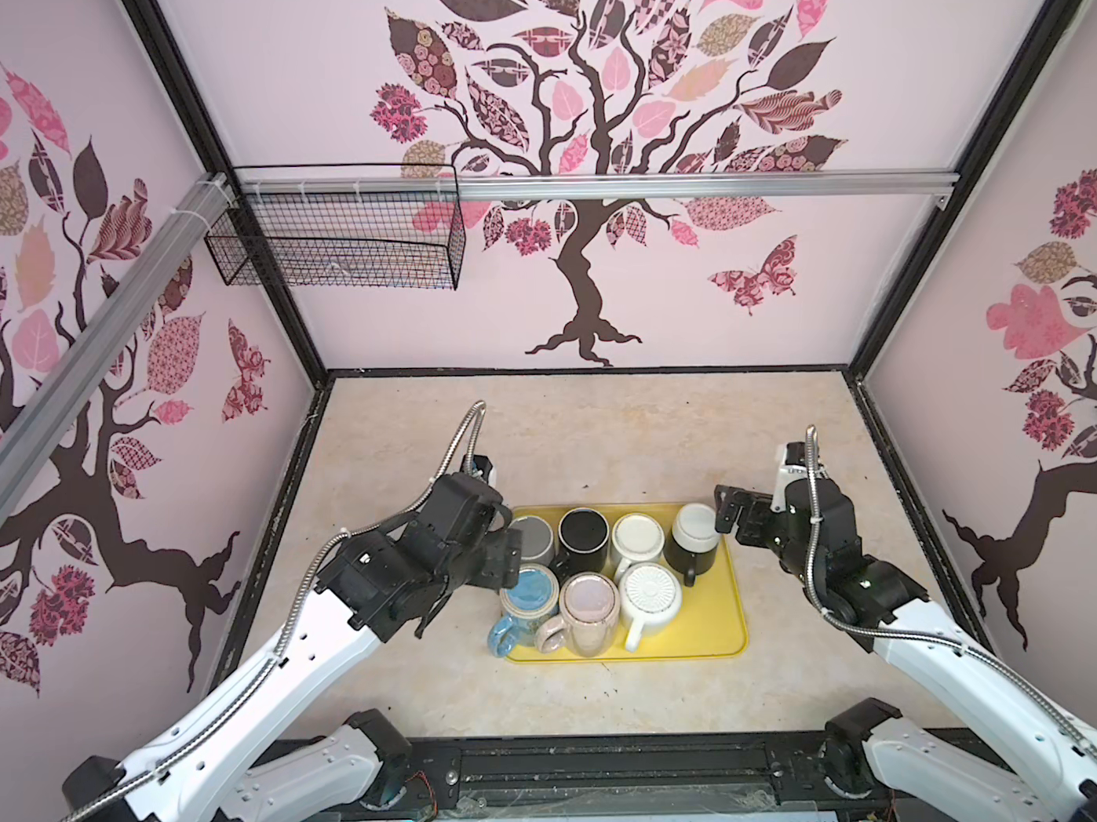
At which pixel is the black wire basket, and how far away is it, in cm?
(281, 223), 96.6 cm
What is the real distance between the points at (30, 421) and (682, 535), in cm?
80.2
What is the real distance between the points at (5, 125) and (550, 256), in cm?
73.7
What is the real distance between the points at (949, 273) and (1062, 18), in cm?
38.2
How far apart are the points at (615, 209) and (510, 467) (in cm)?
50.8
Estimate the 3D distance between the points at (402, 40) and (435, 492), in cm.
66.0
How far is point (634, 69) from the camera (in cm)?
83.1
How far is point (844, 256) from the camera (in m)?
1.095
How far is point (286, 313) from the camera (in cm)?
110.4
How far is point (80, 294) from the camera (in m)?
0.662
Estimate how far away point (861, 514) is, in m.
1.032
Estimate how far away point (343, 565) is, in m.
0.483
